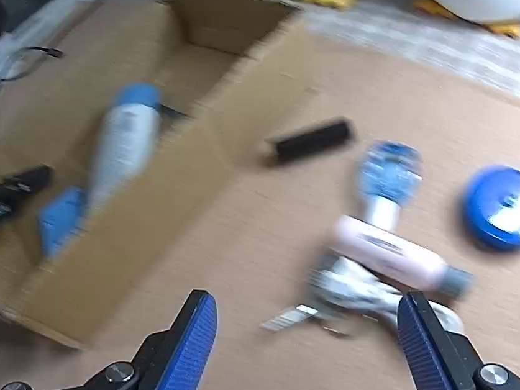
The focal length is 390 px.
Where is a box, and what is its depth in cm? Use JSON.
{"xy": [155, 239], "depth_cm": 20.8}
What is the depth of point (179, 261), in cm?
22.0
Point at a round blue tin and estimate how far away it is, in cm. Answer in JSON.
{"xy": [507, 212], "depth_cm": 18.8}
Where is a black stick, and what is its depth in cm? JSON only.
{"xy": [310, 143], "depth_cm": 23.8}
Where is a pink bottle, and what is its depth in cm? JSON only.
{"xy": [390, 259], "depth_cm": 18.2}
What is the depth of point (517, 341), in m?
0.162
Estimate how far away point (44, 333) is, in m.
0.162
